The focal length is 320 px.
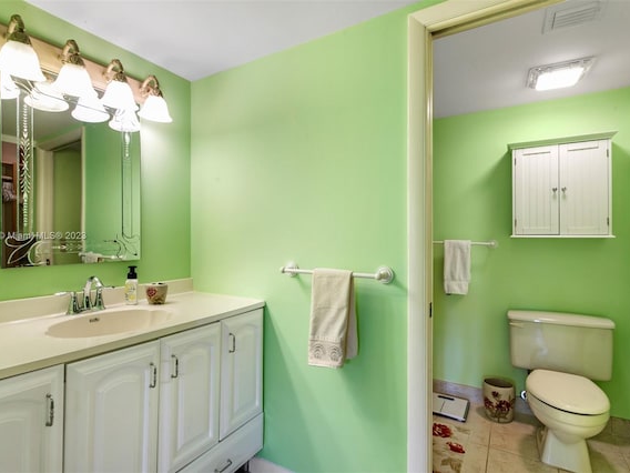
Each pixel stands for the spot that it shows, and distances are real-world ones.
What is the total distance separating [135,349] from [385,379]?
1014 millimetres

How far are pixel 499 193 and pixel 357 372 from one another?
1827mm

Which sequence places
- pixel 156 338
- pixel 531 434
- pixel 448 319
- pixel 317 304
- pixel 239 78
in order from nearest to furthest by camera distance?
pixel 156 338 → pixel 317 304 → pixel 239 78 → pixel 531 434 → pixel 448 319

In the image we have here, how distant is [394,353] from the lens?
1381mm

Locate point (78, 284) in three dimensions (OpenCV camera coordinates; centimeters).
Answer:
(-111, 23, 143)

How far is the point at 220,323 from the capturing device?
1405mm

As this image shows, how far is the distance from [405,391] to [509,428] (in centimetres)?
143

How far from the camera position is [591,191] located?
2.09 meters

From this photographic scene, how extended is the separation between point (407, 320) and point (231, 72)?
164cm

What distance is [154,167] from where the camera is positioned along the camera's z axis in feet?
5.75

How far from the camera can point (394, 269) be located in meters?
1.39

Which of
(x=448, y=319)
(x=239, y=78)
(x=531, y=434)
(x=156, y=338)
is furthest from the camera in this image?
(x=448, y=319)

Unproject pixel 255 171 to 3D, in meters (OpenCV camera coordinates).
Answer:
(-0.33, -0.36, 1.72)

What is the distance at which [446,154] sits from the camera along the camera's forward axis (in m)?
2.63

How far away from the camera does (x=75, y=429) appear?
908 mm

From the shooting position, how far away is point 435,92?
2181mm

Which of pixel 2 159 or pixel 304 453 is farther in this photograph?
pixel 304 453

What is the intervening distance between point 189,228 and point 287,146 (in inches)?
32.9

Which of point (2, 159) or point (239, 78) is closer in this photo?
point (2, 159)

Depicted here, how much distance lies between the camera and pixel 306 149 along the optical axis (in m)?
1.58

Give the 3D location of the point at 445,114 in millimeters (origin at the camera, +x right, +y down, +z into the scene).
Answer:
(1035, -970, 2576)

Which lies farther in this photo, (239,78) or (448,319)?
(448,319)

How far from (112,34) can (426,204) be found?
1.69 m
